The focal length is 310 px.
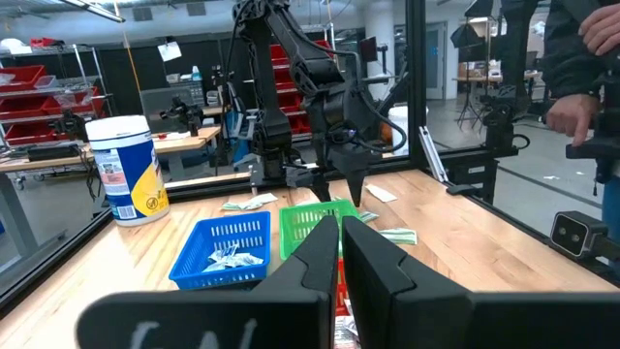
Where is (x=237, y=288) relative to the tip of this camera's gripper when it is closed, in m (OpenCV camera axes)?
(-0.091, 0.100, 0.228)

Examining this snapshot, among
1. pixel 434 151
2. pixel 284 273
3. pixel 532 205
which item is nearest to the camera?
pixel 284 273

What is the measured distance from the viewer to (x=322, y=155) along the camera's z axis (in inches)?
21.36

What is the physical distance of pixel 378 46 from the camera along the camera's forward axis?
3.625m

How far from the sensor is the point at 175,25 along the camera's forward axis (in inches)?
138.66

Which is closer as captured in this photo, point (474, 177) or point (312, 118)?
point (312, 118)

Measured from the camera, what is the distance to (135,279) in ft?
1.428

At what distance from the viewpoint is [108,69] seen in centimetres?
322.2

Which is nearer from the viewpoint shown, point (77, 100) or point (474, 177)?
point (474, 177)

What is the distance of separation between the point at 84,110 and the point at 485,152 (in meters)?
3.366

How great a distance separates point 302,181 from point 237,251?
152mm

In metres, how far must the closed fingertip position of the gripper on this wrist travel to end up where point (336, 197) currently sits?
0.545

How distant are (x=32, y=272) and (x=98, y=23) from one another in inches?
154.04

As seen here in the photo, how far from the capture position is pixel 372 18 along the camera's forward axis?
11.760ft

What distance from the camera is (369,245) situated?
0.265ft

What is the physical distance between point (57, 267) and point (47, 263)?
1.4 cm

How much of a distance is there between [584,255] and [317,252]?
441 millimetres

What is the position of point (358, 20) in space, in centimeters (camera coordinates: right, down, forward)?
(53.1, -180.3, 359.0)

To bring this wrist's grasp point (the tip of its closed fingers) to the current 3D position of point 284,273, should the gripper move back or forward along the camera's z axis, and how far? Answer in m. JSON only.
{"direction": "back", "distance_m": 0.044}

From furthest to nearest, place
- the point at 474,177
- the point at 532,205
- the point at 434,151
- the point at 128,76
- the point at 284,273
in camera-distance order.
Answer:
the point at 128,76, the point at 532,205, the point at 474,177, the point at 434,151, the point at 284,273

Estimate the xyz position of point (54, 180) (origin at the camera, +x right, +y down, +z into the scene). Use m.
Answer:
(-3.169, 0.037, 3.811)

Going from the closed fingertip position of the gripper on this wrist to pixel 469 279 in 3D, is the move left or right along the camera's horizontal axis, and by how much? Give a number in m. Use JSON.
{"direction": "right", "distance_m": 0.175}

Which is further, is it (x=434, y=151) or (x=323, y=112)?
(x=434, y=151)

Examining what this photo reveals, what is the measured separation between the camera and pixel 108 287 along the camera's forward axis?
1.389ft

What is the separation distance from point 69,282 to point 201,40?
3.523 m

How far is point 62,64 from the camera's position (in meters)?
3.108

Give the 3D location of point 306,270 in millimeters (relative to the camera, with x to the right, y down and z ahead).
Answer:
(-1, 20, 67)
